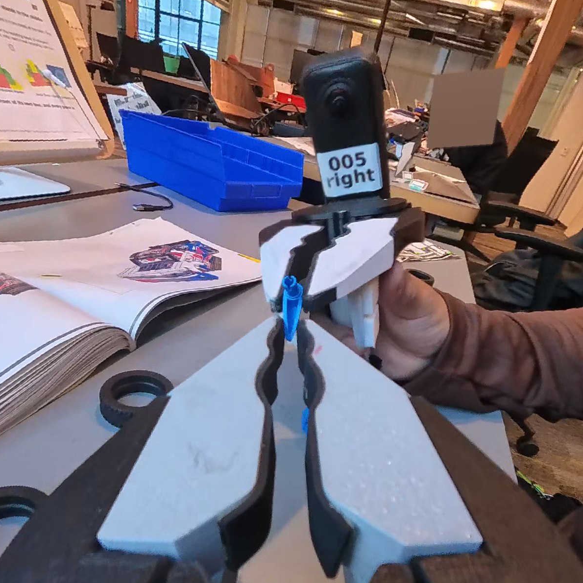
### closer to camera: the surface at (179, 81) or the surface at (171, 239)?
Weighing the surface at (179, 81) against the surface at (171, 239) for camera distance, the nearer is the surface at (171, 239).

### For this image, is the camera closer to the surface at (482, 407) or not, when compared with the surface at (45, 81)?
Yep.

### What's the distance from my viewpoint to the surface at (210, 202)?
Seen from the camera, the surface at (210, 202) lies at a depth of 70.4 cm.

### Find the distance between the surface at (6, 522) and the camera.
The camera is separated from the surface at (6, 522) by 15.6 cm.

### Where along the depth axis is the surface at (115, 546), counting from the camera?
The distance from the camera to the surface at (115, 546) comes out to 5.7 cm.

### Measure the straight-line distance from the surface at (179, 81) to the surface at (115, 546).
Between the surface at (179, 81) and the surface at (115, 546), the distance is 393.5 cm.

